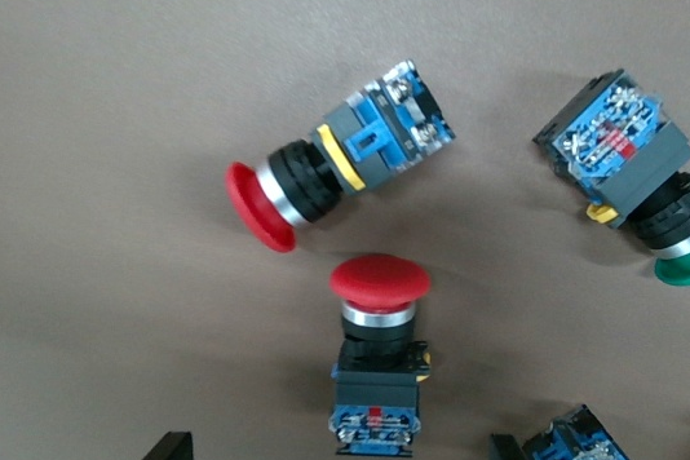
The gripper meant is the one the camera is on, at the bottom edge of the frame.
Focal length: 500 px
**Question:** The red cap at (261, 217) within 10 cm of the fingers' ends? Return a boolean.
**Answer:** true

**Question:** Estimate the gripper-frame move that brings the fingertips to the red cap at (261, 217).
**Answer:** left by 2.9 cm, up by 7.4 cm, forward by 1.8 cm

